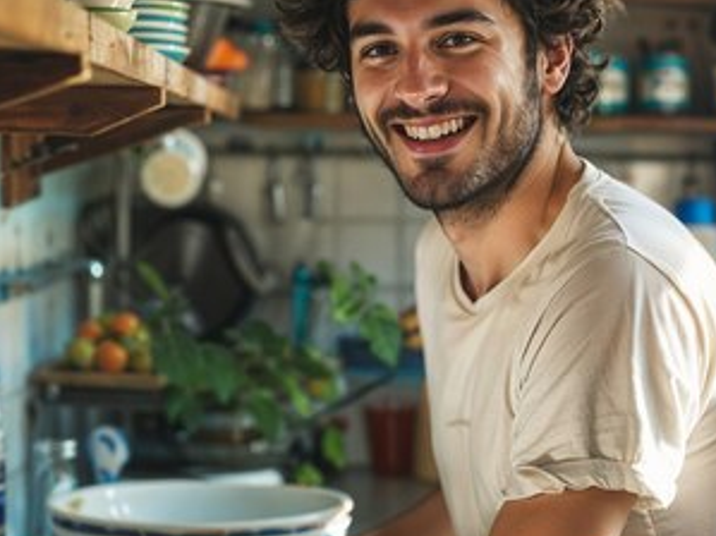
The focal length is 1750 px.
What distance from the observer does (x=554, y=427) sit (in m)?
1.57

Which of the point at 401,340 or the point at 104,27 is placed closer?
the point at 104,27

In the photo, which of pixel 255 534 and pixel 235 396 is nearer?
pixel 255 534

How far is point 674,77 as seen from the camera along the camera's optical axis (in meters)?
3.91

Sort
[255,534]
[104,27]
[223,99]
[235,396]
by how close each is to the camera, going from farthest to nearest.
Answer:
[235,396] → [223,99] → [255,534] → [104,27]

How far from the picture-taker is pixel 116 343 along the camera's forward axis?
327 centimetres

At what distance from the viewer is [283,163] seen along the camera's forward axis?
4.17 metres

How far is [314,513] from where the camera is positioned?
238cm

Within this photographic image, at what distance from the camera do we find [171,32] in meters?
2.13

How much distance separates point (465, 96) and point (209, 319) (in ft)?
7.16

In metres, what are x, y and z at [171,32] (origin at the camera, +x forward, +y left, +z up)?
(2.13, 0.23, 0.29)

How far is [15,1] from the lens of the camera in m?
1.06

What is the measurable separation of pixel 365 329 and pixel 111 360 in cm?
65

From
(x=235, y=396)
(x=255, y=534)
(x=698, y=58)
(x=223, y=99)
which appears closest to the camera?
(x=255, y=534)

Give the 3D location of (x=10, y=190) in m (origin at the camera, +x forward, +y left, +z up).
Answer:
(2.82, 0.56, 0.13)

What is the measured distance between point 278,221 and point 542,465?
2646 millimetres

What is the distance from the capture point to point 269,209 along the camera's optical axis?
4.16m

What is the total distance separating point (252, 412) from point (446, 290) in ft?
4.46

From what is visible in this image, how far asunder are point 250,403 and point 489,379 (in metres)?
1.52

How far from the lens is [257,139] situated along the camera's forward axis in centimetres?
415

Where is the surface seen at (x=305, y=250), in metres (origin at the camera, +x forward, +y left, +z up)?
(4.20, 0.13, 0.04)

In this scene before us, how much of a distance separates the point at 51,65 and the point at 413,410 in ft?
8.56

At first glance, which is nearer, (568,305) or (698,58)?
(568,305)
